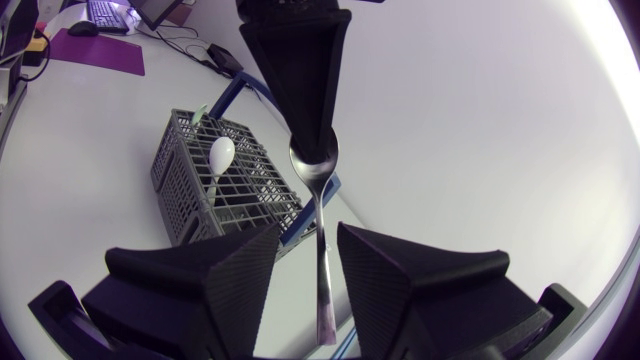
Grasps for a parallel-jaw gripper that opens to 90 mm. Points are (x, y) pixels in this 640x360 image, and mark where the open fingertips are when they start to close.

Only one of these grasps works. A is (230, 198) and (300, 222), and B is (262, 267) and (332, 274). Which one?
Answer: B

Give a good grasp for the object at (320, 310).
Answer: [[286, 294], [315, 289]]

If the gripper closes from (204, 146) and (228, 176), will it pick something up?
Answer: Yes

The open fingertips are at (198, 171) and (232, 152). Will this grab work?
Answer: No

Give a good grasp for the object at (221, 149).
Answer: [[208, 148], [227, 173]]

